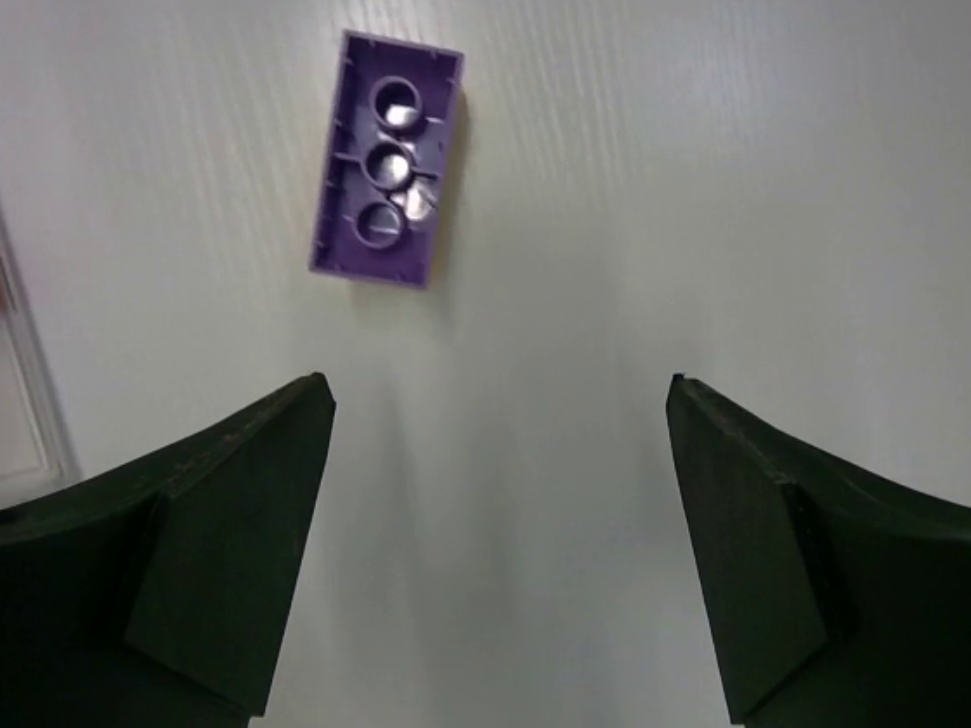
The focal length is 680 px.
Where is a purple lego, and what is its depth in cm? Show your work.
Location: (396, 99)
Edge pixels: (368, 280), (405, 42)
Span in pixels = √((405 − 368)² + (280 − 42)²) = 241 px
Actual span ≈ 6.4 cm
Depth = focal length × actual span / span in pixels = 680 × 6.4 / 241 = 18.1 cm
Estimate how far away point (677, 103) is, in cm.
22.5
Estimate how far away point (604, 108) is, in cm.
22.3
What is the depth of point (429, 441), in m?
0.229
